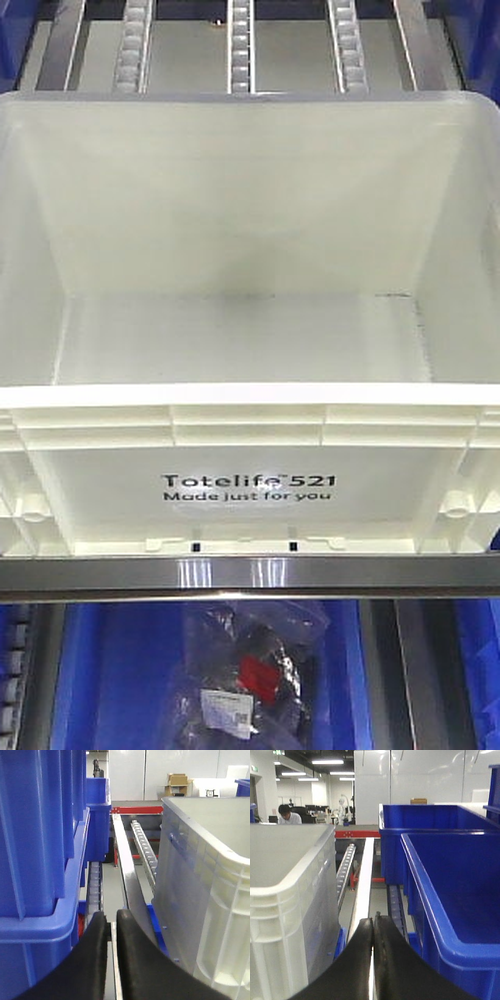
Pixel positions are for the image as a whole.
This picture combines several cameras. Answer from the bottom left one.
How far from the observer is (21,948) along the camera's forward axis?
228mm

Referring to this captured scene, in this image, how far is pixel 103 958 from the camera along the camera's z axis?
9.2 cm

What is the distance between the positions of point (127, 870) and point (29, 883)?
479 millimetres

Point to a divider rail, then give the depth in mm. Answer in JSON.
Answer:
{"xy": [123, 859], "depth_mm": 745}

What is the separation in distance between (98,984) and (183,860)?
0.302 meters

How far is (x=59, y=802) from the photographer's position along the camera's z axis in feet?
0.700

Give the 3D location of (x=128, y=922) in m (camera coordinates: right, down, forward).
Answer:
(0.001, 0.020, 0.107)

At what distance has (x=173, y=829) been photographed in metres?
0.391

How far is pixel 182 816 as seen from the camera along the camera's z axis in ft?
1.171

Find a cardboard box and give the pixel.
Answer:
[178, 782]

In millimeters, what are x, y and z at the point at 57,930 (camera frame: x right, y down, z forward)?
(-58, 47, 217)

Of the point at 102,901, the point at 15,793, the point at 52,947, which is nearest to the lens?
the point at 15,793

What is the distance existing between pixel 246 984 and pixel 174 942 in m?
0.140

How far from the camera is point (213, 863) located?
0.260 m

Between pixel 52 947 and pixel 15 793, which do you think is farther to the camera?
pixel 52 947

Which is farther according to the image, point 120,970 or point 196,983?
point 120,970

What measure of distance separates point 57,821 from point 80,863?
0.133 metres

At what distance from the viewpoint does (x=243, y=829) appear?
495 millimetres

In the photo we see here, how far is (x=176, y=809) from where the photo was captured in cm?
39.0
